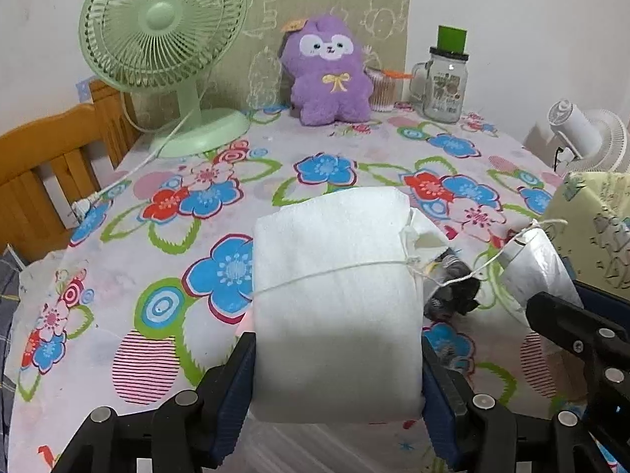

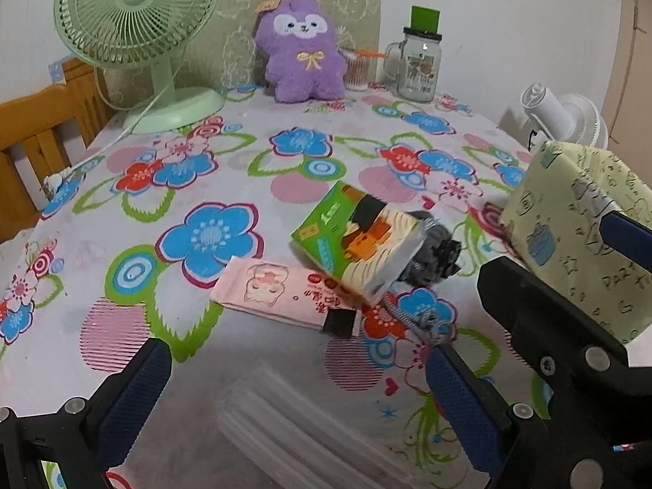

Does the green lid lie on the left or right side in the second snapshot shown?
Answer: right
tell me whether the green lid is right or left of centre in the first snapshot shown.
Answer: right
